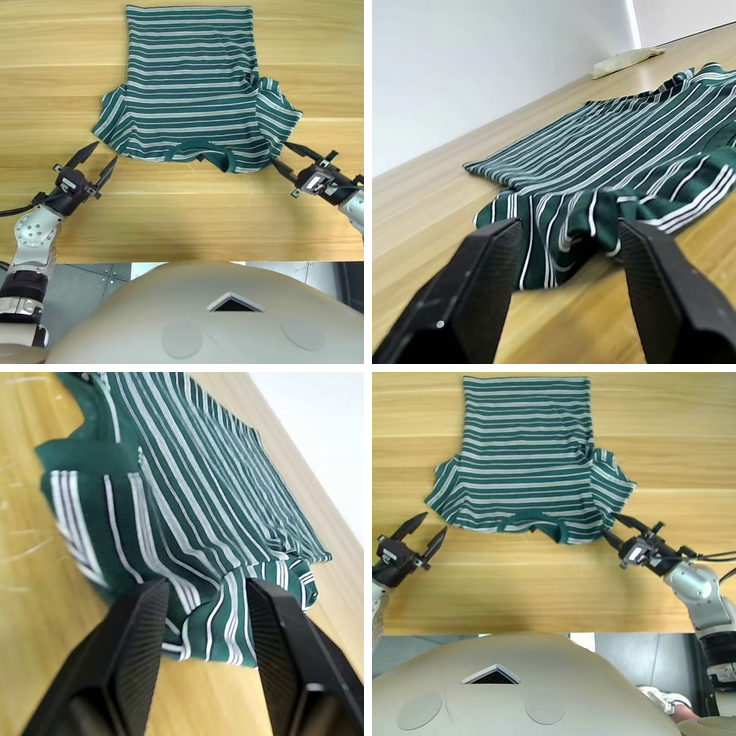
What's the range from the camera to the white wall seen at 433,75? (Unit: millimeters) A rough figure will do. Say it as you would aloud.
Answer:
Six hundred twenty-four millimetres
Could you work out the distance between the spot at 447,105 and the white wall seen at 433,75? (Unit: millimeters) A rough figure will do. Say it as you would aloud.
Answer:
Seventy-four millimetres
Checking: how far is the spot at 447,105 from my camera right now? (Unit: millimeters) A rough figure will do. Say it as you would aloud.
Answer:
Six hundred fifty-one millimetres
